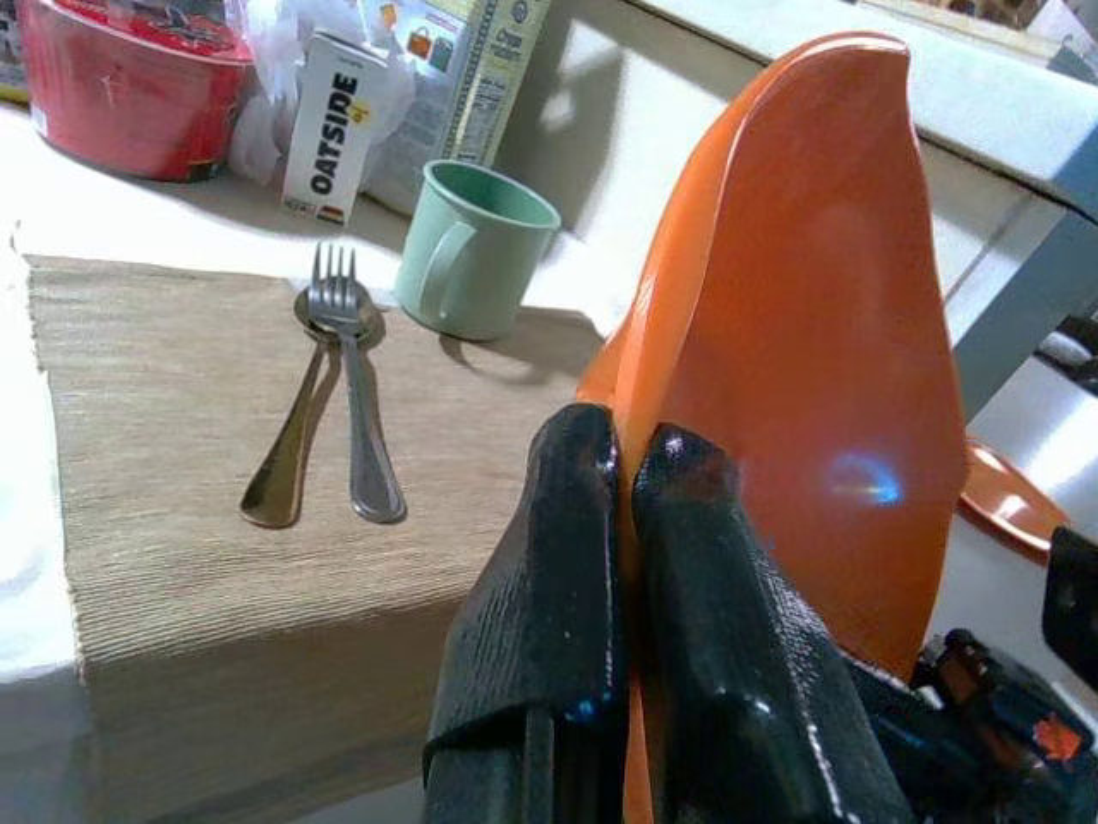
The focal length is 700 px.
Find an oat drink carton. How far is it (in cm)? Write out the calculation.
Location: (335, 121)
Endpoints: (318, 217), (348, 46)
Apparent span = √((348 - 318)² + (217 - 46)²) = 174 px
Real span ≈ 11.1 cm
Depth = focal length × real span / apparent span = 700 × 11.1 / 174 = 44.7 cm
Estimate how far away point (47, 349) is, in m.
0.275
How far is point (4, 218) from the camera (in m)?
0.336
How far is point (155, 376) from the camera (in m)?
0.286
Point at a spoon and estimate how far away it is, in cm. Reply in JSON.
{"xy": [301, 421], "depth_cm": 29.9}
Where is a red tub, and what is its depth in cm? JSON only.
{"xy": [129, 88], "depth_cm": 39.1}
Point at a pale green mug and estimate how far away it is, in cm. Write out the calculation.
Location: (472, 249)
Endpoints: (411, 224), (529, 283)
Apparent span = √((529 - 411)² + (283 - 224)²) = 132 px
Real span ≈ 7.5 cm
Depth = focal length × real span / apparent span = 700 × 7.5 / 132 = 39.8 cm
